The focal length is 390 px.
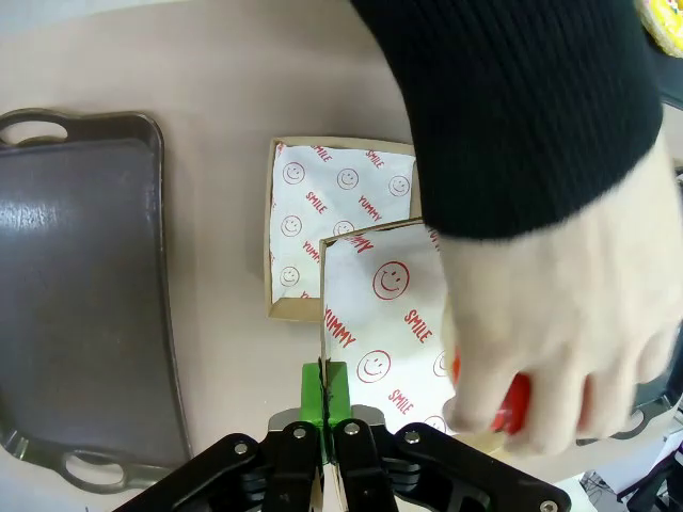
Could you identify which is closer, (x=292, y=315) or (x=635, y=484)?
(x=292, y=315)

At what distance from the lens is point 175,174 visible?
29.5 cm

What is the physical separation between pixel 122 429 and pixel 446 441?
1.276 feet

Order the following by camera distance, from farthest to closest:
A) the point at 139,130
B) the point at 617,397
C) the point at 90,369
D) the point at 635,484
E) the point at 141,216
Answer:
the point at 635,484 → the point at 90,369 → the point at 141,216 → the point at 139,130 → the point at 617,397

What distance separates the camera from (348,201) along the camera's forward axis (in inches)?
12.62

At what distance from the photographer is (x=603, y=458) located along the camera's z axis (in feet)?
1.601

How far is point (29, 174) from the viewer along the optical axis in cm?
26.9

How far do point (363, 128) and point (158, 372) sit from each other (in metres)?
0.293

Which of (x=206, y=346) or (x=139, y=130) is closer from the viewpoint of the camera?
(x=139, y=130)

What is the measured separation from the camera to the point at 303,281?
0.334 meters

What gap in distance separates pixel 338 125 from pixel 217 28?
134 millimetres

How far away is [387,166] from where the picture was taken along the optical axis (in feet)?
1.035

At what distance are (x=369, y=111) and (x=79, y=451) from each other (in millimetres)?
490

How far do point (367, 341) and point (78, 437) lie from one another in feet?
1.329

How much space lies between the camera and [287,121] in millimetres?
298

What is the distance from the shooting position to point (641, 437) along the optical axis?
500 mm

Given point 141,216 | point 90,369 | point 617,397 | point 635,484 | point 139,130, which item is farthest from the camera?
point 635,484

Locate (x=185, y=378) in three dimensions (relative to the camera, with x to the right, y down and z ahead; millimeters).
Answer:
(-151, 114, 343)

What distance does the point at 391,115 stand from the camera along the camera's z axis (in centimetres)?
30.8

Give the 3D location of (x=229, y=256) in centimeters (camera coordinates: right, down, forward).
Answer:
(-9.4, -0.4, 32.0)

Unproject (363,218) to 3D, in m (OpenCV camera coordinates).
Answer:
(0.019, -0.036, 0.326)

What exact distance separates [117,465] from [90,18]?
0.475m

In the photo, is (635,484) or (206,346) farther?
(635,484)
